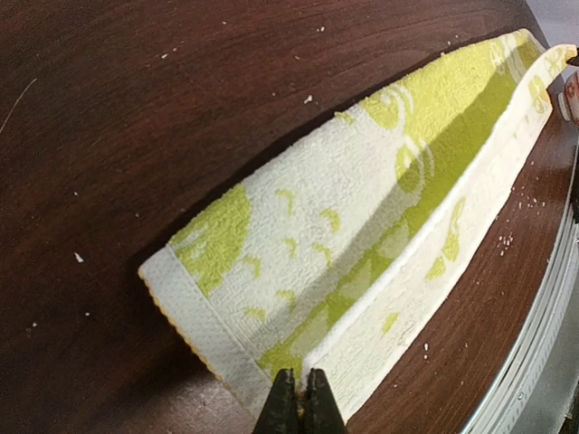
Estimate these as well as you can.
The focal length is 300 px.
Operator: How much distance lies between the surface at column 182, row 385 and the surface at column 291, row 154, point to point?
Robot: 0.109m
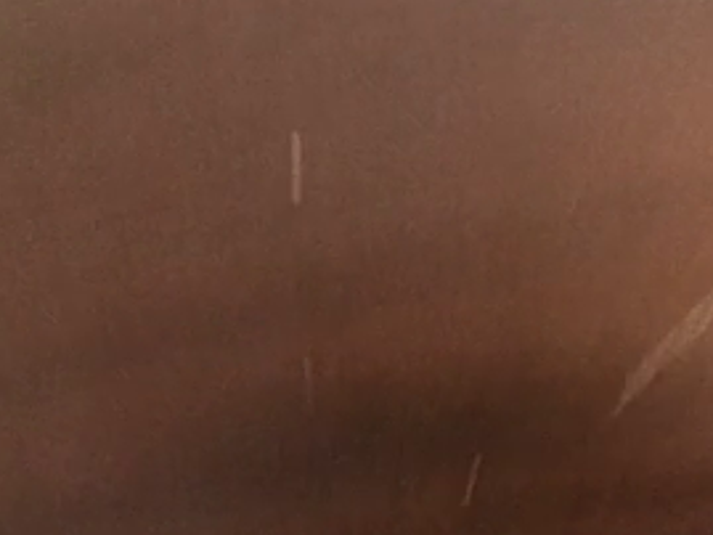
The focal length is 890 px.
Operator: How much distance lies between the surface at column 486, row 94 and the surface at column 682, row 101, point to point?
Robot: 0.051m
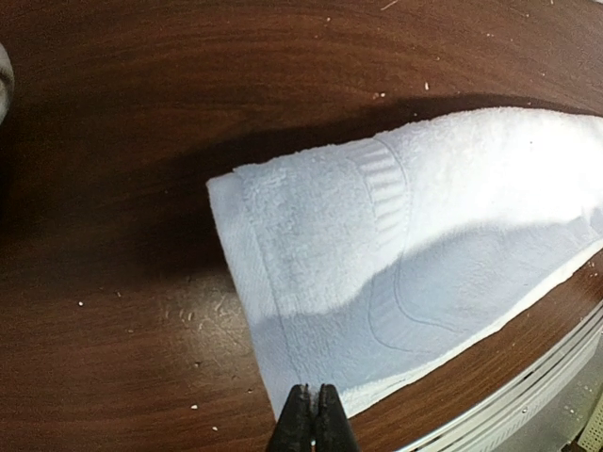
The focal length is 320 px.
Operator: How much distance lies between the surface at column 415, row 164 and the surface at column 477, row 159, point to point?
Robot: 0.056m
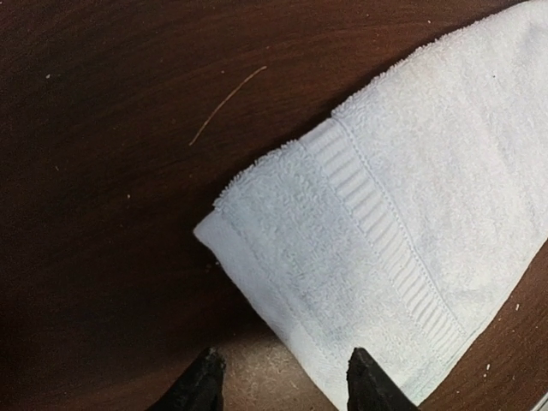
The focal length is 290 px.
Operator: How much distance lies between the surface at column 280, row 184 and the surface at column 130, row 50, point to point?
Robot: 0.107m
